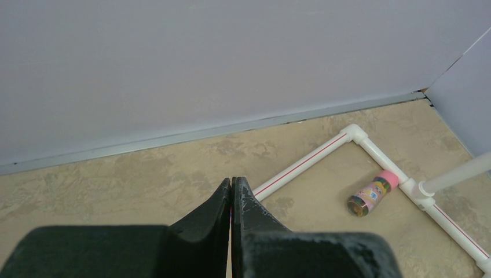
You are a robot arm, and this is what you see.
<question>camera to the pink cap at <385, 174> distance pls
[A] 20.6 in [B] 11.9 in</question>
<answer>A</answer>
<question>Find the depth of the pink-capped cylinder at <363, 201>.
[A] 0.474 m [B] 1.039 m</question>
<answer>A</answer>
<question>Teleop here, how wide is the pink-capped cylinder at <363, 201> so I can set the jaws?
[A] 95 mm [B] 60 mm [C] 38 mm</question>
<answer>C</answer>
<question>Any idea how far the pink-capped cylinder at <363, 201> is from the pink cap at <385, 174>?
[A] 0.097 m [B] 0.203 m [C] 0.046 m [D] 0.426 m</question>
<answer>A</answer>
